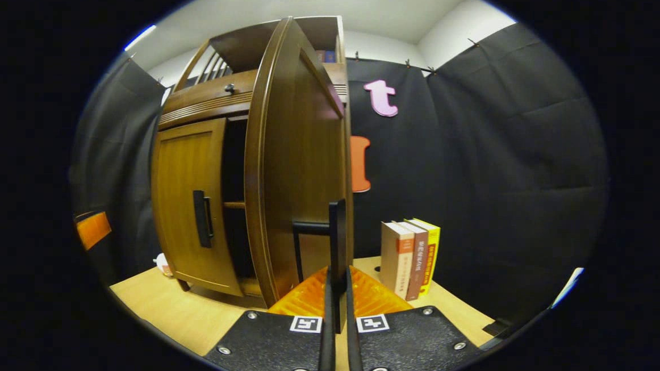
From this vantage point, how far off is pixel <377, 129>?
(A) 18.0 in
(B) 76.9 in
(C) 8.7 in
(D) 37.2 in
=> (D)
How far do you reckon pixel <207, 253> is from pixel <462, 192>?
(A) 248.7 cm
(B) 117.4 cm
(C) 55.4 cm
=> (B)
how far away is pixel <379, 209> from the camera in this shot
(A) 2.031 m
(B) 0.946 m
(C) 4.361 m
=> (B)
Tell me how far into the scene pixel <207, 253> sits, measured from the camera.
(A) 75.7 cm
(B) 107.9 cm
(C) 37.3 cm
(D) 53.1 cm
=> (C)
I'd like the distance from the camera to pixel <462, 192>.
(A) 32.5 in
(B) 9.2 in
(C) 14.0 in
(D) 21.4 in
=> (A)
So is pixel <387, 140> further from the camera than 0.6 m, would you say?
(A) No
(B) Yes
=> (B)
